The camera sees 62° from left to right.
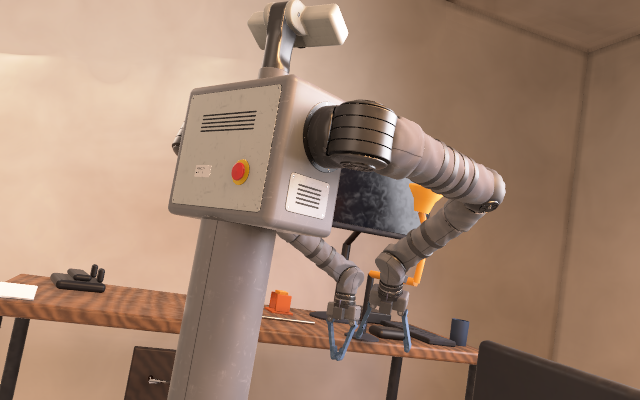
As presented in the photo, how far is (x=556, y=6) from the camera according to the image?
122.58 inches

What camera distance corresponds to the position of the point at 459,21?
10.771 ft

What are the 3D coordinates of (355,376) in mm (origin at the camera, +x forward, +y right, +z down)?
(2955, 198, 982)

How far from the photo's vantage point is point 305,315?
2191mm

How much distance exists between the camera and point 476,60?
10.877ft

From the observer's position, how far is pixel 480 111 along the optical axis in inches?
130.34

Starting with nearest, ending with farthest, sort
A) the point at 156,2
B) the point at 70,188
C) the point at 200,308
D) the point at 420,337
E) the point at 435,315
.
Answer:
the point at 200,308
the point at 420,337
the point at 70,188
the point at 156,2
the point at 435,315

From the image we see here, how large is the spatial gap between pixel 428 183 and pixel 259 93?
36.1 centimetres

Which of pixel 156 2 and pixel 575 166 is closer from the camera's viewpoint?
pixel 156 2

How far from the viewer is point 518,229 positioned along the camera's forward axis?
11.075 feet

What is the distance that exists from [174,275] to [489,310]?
6.251 feet

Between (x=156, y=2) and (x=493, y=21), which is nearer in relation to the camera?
(x=156, y=2)

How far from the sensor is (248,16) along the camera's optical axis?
2825mm

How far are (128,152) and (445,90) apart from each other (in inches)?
73.42

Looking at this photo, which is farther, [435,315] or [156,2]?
[435,315]

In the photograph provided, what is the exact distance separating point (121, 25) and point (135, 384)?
181.7cm

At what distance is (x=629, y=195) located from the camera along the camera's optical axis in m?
3.12

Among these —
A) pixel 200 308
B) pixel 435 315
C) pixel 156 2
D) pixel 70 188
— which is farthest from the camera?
pixel 435 315

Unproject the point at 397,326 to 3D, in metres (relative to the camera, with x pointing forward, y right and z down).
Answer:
(2.163, 0.316, 0.515)

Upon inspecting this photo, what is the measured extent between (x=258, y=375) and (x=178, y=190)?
6.331ft

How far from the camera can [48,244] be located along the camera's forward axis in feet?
8.06

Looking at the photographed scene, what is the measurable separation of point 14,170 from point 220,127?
1.84 metres

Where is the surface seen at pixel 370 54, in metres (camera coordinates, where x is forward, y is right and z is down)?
(3.064, 0.291, -0.840)
